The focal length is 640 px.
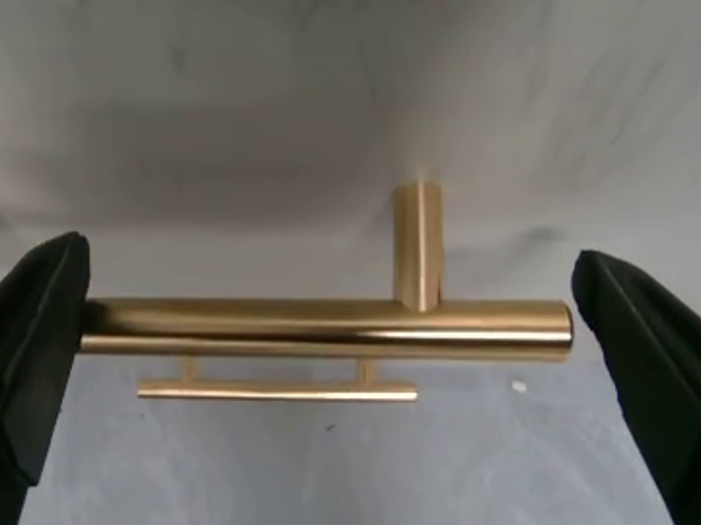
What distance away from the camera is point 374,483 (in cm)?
53.6

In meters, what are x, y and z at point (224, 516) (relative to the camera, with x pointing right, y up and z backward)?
(-0.106, -0.213, -0.523)

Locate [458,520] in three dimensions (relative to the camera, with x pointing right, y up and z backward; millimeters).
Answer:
(87, -213, -532)

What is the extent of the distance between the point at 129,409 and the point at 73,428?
52mm

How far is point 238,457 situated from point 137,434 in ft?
0.30

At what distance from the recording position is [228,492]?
1.733 feet

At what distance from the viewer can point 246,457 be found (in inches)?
21.13

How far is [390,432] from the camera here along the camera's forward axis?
0.55 meters

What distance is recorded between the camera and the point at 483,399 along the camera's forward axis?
1.834 feet

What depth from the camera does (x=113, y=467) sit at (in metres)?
0.53

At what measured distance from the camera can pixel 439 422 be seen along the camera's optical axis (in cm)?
55.2

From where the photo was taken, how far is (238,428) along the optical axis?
0.54 meters

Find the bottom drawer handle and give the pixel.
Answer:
(275, 391)
